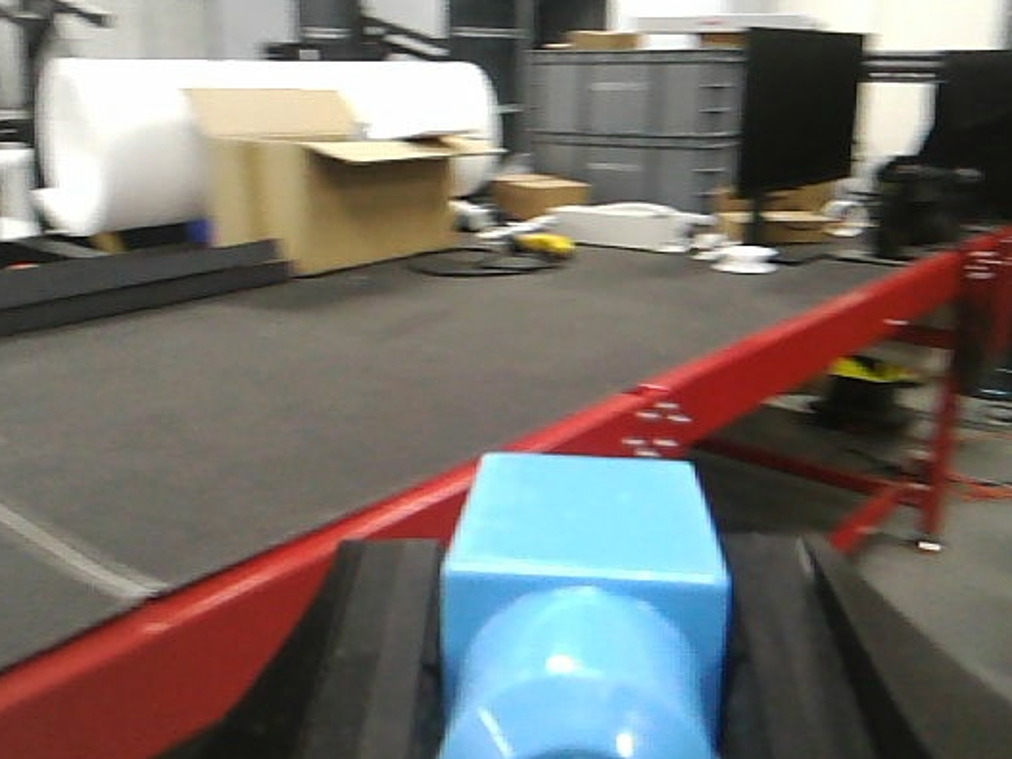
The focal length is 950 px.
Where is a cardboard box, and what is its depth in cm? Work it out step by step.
Location: (342, 202)
Opposite edges: (210, 145), (450, 228)
Apparent span = √((450 − 210)² + (228 − 145)²) = 254 px
Physical span ≈ 48.3 cm
Distance from the camera = focal length × physical span / apparent span = 950 × 48.3 / 254 = 180.6 cm
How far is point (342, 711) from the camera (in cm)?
8.6
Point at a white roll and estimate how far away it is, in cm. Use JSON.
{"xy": [121, 145], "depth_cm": 177.1}
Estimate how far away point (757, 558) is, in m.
0.11
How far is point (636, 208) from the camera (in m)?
2.20
